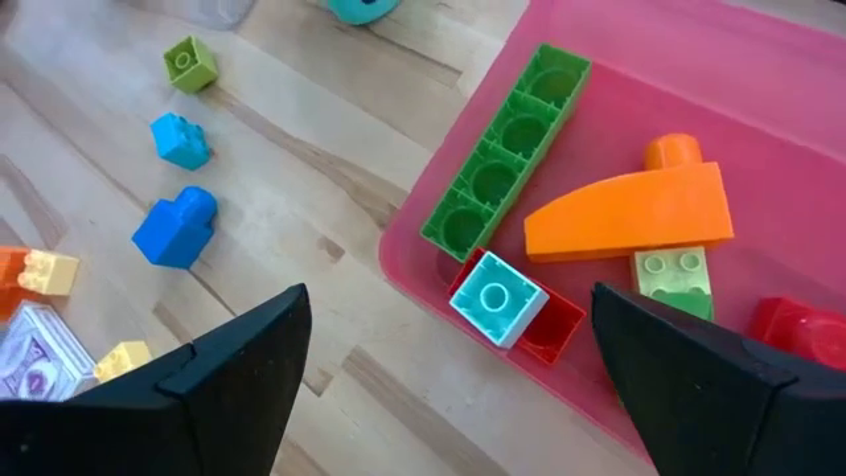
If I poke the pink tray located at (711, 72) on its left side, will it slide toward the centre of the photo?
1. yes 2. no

2

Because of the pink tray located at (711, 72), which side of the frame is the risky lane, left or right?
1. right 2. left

1

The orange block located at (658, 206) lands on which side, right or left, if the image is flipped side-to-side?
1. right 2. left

2

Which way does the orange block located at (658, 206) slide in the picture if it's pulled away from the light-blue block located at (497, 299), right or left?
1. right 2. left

1

